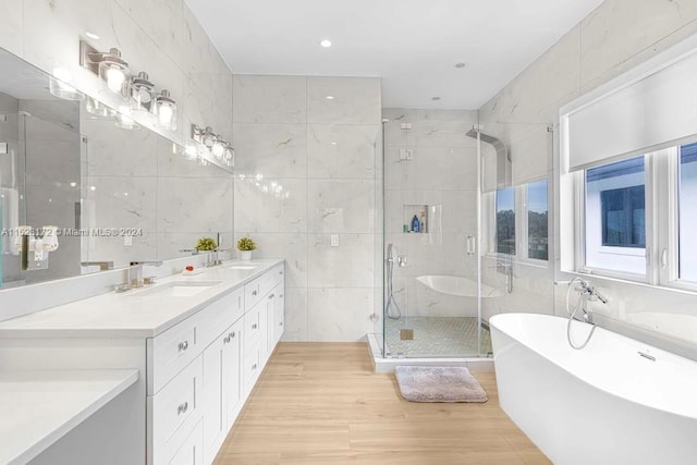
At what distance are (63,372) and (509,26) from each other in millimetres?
3486

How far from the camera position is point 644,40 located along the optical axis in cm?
209

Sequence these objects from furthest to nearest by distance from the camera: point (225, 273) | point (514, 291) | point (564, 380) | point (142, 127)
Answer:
1. point (514, 291)
2. point (225, 273)
3. point (142, 127)
4. point (564, 380)

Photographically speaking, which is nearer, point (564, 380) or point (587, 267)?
point (564, 380)

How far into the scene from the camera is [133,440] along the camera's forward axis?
1.07 meters

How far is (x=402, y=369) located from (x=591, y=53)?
9.23ft

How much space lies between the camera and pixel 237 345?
2014mm

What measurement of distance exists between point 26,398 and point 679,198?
304 centimetres

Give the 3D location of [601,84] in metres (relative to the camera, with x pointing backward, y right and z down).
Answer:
(-2.39, 1.75, -1.02)

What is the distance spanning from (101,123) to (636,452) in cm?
261

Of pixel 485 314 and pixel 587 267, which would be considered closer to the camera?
pixel 587 267

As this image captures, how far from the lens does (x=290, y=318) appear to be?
12.0 feet

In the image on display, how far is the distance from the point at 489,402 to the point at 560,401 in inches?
40.5

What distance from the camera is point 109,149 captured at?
1.75 meters

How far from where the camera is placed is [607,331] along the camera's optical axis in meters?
2.11

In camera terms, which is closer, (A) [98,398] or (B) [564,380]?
(A) [98,398]

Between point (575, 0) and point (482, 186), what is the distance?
58.1 inches

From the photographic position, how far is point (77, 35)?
5.02 feet

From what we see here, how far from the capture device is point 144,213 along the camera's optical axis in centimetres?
208

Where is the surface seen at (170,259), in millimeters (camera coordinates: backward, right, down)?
(-2396, -1236, 189)

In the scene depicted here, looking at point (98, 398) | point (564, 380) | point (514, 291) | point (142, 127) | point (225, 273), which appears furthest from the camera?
point (514, 291)

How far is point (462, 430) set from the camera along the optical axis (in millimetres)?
2129

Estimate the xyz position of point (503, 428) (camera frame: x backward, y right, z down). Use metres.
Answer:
(-2.16, 0.97, 1.23)
